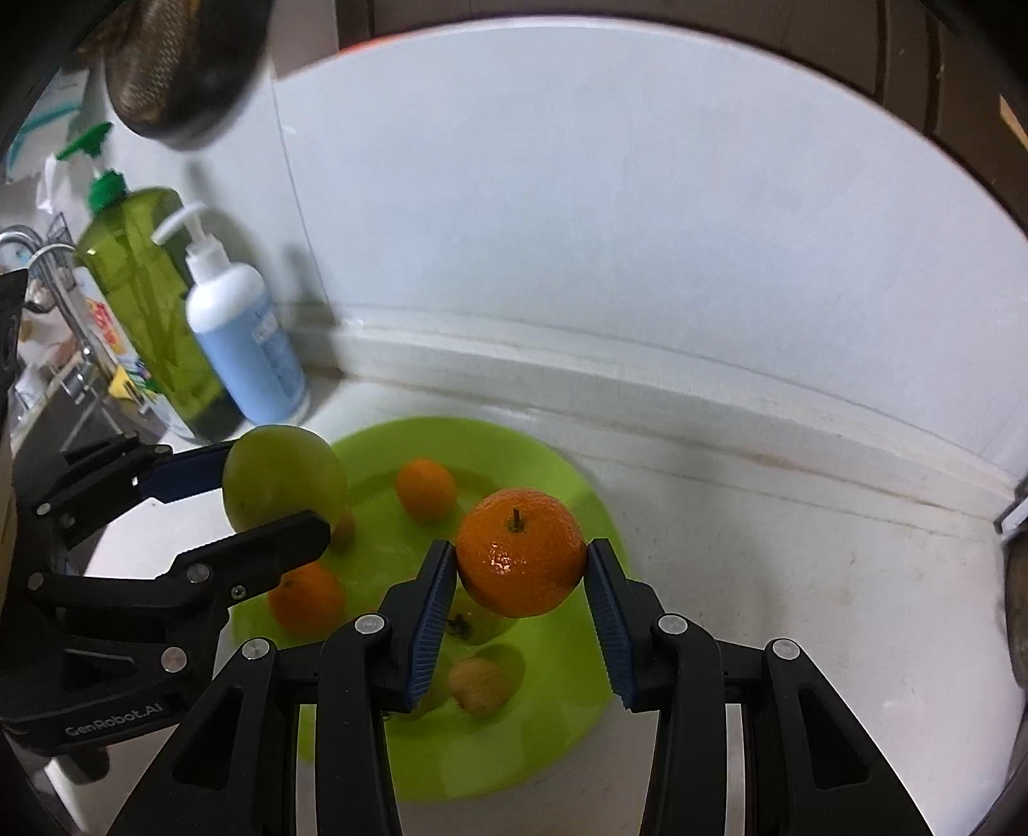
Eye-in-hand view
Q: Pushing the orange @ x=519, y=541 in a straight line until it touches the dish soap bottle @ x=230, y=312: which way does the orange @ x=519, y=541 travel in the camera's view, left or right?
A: left
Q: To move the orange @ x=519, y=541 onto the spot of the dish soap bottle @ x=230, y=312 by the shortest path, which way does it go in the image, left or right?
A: left
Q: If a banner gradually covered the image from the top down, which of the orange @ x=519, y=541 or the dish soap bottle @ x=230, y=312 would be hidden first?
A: the dish soap bottle
